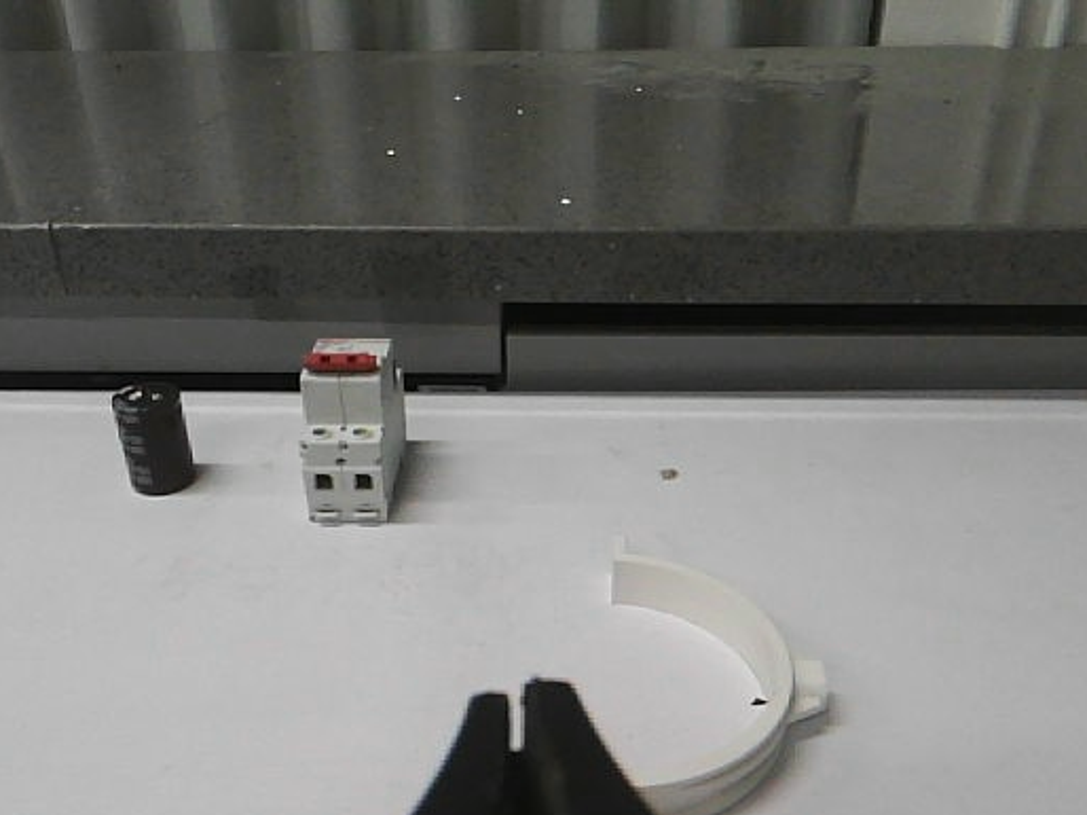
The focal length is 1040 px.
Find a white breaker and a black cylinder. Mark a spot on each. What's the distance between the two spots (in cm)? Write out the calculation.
White breaker: at (354, 443), depth ≈ 44.9 cm
Black cylinder: at (151, 424), depth ≈ 47.5 cm
Offset in the image plane ≈ 9.6 cm
Depth offset = 47.5 - 44.9 = 2.6 cm
Distance = √(offset in the image plane² + depth offset²) = √(9.6² + 2.6²) = 9.9 cm
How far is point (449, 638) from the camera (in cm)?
40.0
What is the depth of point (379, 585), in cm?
43.0
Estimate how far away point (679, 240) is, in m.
0.521
